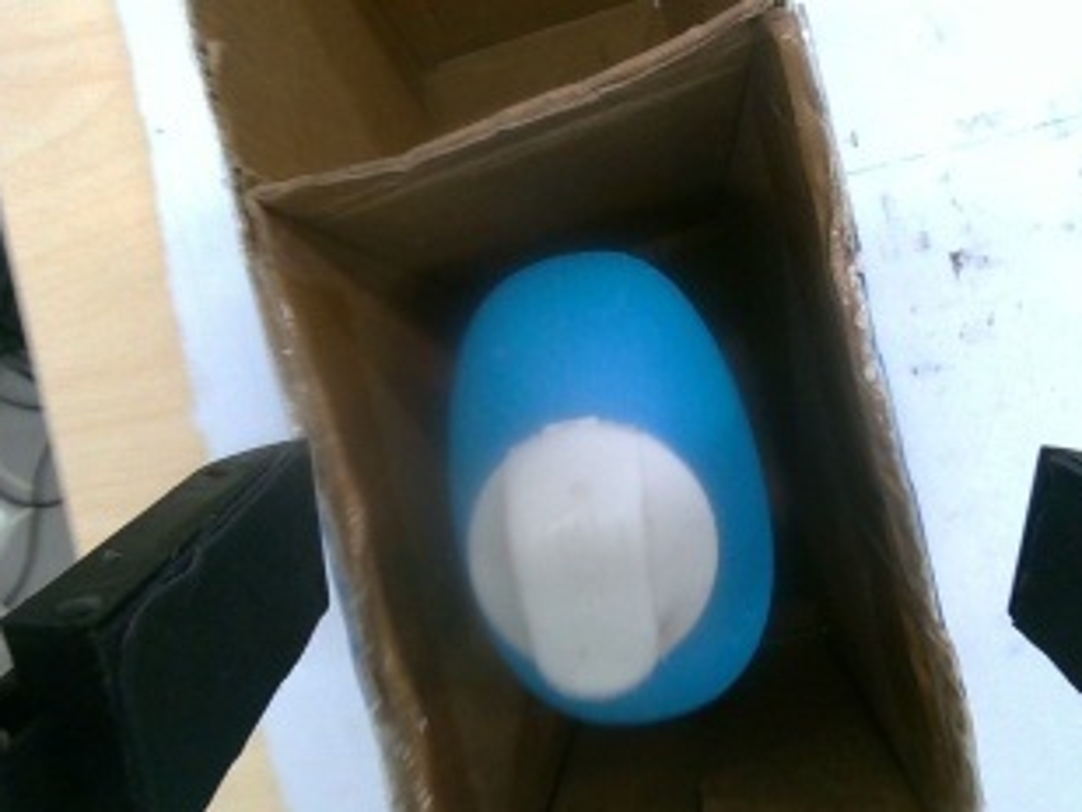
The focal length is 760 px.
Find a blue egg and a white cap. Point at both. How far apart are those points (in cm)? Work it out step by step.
Blue egg: at (607, 477), depth ≈ 9.0 cm
White cap: at (590, 519), depth ≈ 8.9 cm
Difference in the image plane ≈ 0.5 cm
Depth difference = 9.0 - 8.9 = 0.1 cm
Distance = √(difference in the image plane² + depth difference²) = √(0.5² + 0.1²) = 0.5 cm
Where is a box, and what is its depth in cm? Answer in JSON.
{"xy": [467, 138], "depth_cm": 13.1}
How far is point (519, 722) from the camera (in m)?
0.194
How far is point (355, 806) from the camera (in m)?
0.314
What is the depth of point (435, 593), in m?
0.164
